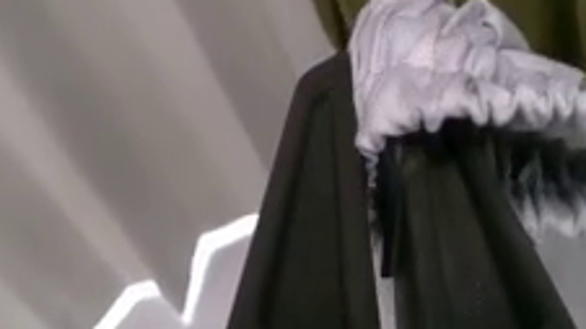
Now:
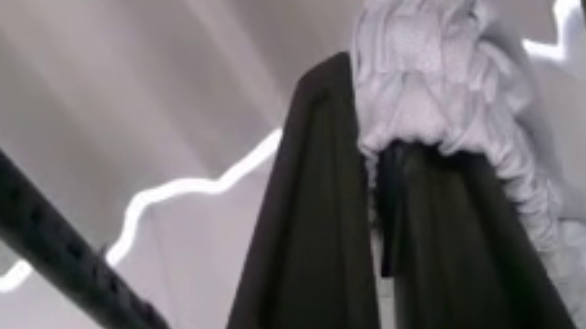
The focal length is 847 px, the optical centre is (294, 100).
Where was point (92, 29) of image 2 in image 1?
out of view
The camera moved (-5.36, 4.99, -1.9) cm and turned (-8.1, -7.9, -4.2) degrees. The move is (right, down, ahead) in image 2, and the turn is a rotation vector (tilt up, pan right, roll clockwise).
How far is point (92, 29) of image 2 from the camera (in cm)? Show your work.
Match in image 1: out of view, so can't triangulate
Estimated depth ≈ 120.1 cm
